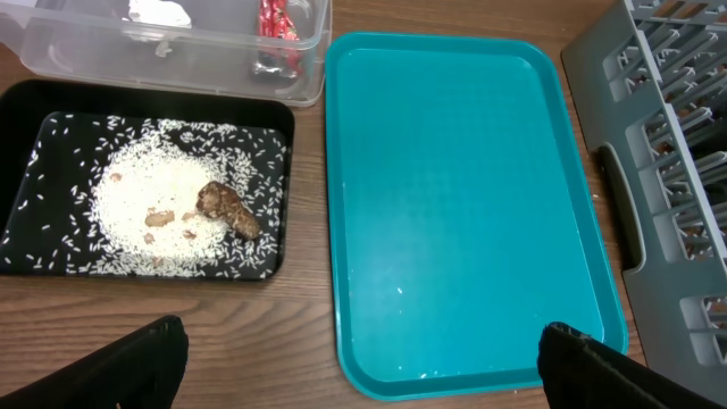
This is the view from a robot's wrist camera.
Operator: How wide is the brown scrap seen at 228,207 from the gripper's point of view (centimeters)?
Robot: 2.8 cm.
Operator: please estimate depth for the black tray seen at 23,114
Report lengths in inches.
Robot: 13.8 in.
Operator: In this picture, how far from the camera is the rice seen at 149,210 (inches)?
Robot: 14.1 in.
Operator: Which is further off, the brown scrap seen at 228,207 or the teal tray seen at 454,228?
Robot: The teal tray.
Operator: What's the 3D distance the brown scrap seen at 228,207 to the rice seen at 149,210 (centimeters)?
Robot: 8.3 cm.
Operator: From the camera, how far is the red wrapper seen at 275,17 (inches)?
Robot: 16.5 in.
